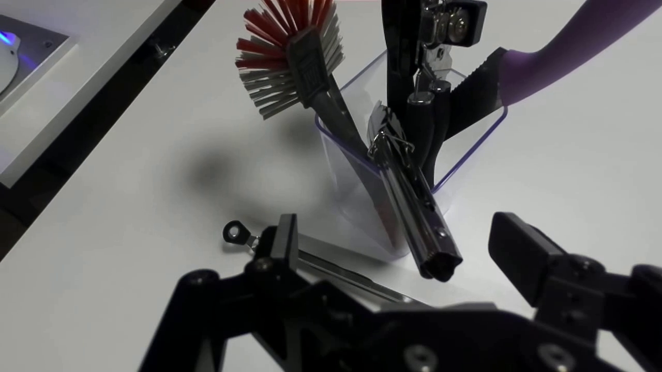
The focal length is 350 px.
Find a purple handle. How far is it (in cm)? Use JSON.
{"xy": [605, 18], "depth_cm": 15.7}
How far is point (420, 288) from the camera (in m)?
0.354
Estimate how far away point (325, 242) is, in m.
0.387
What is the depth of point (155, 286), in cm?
38.4
